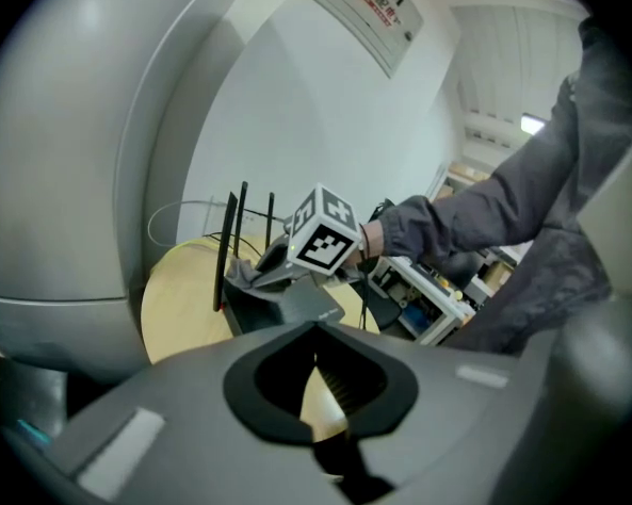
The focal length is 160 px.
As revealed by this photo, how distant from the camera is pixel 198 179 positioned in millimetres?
404

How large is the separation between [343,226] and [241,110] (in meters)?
0.49

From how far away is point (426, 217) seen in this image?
0.20 meters

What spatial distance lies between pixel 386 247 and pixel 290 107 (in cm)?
53.3

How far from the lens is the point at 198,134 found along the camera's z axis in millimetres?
332

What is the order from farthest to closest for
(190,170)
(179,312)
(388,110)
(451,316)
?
(451,316)
(388,110)
(190,170)
(179,312)

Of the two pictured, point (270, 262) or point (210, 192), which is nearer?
point (270, 262)

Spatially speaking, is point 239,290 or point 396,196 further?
point 396,196

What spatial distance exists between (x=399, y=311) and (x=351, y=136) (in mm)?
1293

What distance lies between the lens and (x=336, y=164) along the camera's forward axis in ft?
2.09

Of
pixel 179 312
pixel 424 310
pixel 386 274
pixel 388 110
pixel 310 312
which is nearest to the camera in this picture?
pixel 179 312

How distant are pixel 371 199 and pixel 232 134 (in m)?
0.78

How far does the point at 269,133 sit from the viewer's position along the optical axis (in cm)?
43.4

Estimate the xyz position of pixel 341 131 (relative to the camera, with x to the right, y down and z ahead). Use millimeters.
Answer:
(105, -488, 553)

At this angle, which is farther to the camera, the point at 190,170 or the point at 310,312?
the point at 190,170

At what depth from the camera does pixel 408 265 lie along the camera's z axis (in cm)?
137.3

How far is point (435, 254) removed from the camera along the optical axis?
0.22 meters

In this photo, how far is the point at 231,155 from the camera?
1.365 feet

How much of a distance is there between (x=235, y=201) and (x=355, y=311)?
0.44m

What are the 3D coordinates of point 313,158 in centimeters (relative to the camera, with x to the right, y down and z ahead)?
(-0.7, -36.5, 56.6)

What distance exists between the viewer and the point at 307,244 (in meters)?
0.17

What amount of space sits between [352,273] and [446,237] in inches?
6.21

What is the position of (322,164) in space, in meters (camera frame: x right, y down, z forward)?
(0.027, -0.357, 0.602)
